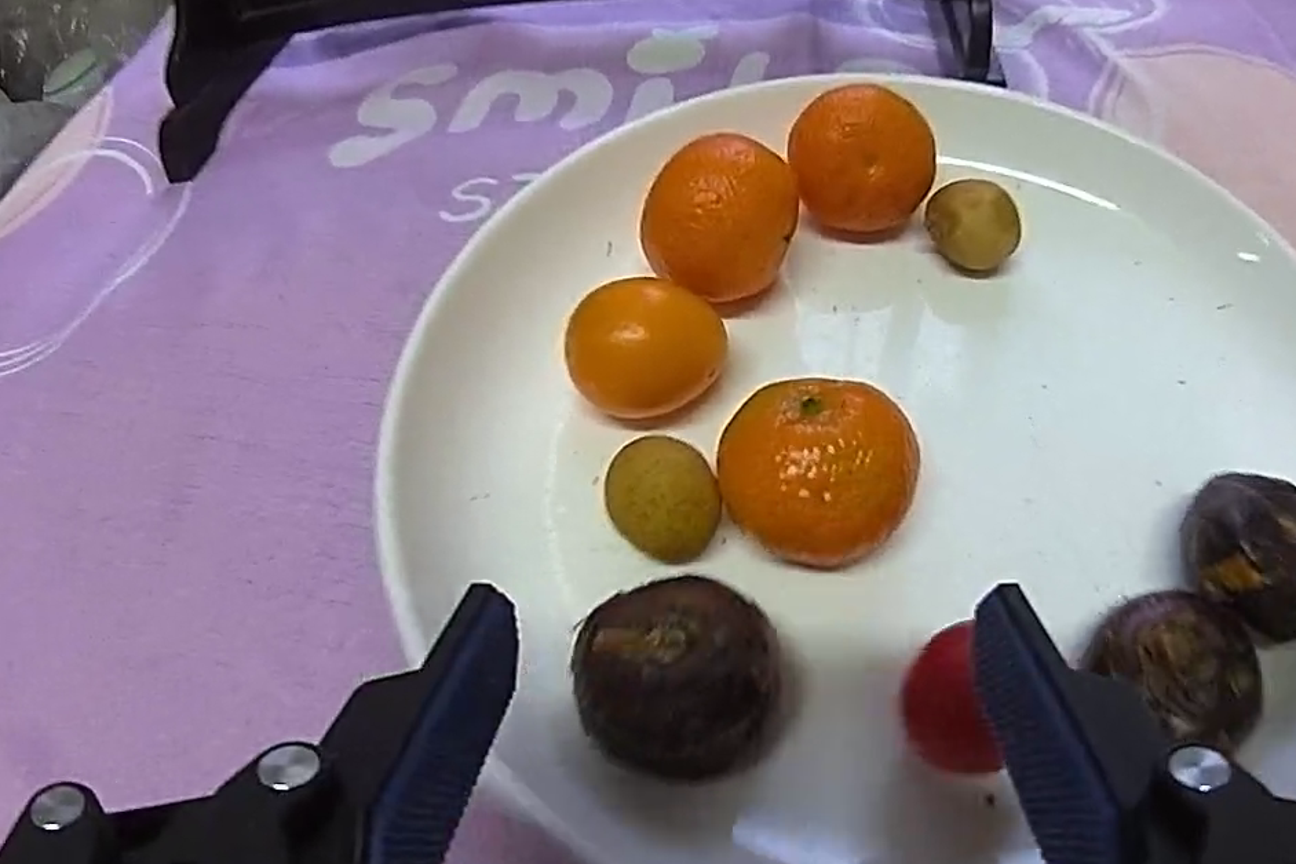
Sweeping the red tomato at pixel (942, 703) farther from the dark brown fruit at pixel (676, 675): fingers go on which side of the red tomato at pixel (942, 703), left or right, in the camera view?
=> left
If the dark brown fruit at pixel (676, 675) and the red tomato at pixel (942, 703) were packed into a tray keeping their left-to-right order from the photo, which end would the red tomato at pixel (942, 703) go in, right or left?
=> right
